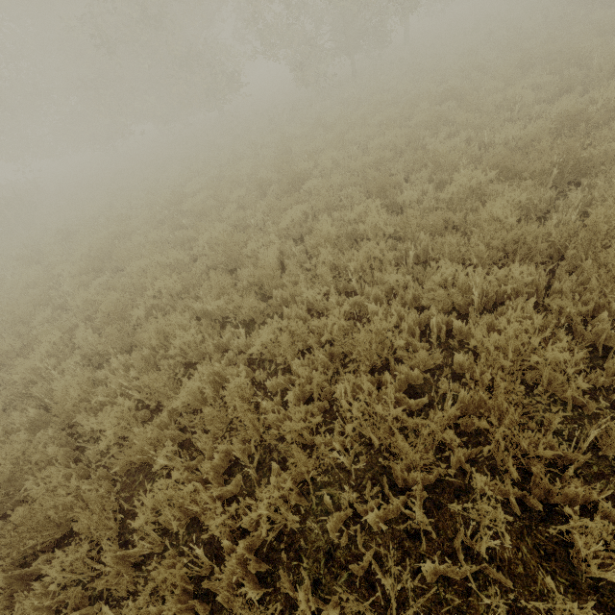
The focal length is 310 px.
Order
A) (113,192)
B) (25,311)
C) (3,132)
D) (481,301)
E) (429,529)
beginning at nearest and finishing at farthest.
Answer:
(429,529)
(481,301)
(25,311)
(113,192)
(3,132)

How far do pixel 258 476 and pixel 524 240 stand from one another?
4250 millimetres

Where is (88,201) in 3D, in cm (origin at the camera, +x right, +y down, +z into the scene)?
(-1143, -555, 1608)

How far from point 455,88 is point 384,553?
13.4 metres

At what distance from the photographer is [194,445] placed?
3750 mm

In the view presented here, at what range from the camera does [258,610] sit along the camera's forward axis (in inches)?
87.8

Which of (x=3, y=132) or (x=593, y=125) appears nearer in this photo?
(x=593, y=125)

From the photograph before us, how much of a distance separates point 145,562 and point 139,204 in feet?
39.4

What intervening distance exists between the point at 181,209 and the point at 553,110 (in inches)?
400

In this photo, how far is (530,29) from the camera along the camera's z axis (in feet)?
45.2

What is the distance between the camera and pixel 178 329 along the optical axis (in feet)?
16.2

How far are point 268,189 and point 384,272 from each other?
19.2ft

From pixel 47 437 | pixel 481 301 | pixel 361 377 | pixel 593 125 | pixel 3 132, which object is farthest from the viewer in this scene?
pixel 3 132

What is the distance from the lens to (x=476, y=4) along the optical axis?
29.1 meters

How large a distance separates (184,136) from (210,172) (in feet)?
40.0

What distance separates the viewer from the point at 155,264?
696cm

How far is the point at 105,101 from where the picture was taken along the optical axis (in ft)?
59.4

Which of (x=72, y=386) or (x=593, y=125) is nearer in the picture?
(x=72, y=386)

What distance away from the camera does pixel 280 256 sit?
20.0 ft

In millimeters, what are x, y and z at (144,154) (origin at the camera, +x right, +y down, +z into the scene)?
(-11827, -11129, 22328)

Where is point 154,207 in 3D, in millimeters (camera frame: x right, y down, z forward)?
(-5452, -3572, 10938)

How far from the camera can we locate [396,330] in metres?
3.75

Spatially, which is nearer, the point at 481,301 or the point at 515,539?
the point at 515,539
